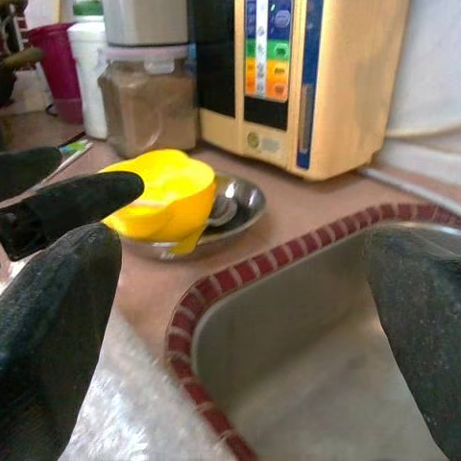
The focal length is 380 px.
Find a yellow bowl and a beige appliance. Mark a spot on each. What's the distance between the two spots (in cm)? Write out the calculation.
Yellow bowl: at (179, 181), depth ≈ 37.0 cm
Beige appliance: at (298, 72), depth ≈ 38.3 cm
Gap across the image ≈ 16.2 cm
Depth gap = 38.3 − 37.0 = 1.3 cm
Straight-line distance = √(gap across the image² + depth gap²) = √(16.2² + 1.3²) = 16.3 cm
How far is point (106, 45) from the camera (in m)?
0.54
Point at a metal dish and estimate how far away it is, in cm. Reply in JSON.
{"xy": [233, 187], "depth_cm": 38.9}
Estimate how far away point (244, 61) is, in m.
0.43
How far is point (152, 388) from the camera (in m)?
0.17
